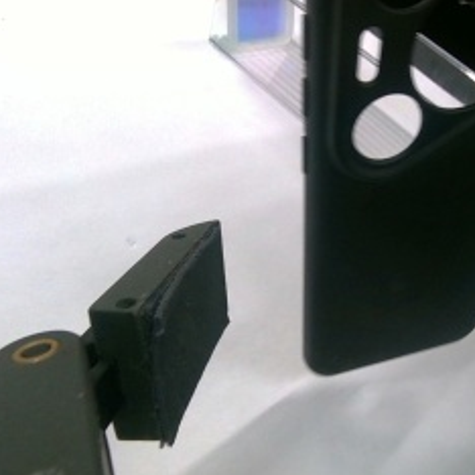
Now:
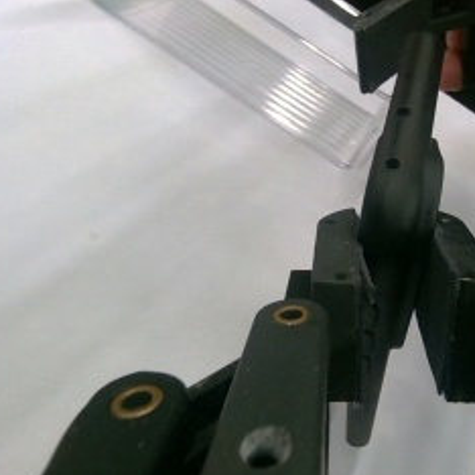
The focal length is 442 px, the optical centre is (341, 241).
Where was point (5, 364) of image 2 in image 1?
out of view
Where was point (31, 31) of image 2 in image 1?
[147, 56]
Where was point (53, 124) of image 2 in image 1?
[134, 132]
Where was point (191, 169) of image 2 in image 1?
[257, 197]
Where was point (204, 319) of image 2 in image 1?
[219, 360]
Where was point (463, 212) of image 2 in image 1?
out of view
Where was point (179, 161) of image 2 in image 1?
[247, 187]
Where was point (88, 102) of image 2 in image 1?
[175, 119]
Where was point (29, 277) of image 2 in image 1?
[46, 267]
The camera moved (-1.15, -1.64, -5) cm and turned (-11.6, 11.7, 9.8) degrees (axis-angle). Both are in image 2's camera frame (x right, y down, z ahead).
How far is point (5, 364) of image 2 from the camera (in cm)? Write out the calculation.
In image 1: out of view, so can't triangulate
Depth: about 18.4 cm
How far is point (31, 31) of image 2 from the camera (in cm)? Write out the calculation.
In image 1: (147, 56)
Lens distortion: small
Corrected for the turn = (147, 56) rotated by (11.6, -11.7, -9.8) degrees = (-53, -41)
Parallax in x = -53 - 31 = -84 px
Pixels from centre = -53 - 341 = -394 px
Depth = (focal length * move right - pixels from centre * move ahead) / parallax = (442 * (-1.15) - (-394) * (-5)) / (-84) = (-508.3 - 1970) / (-84) = -2478.3 / (-84) = 29.5 cm
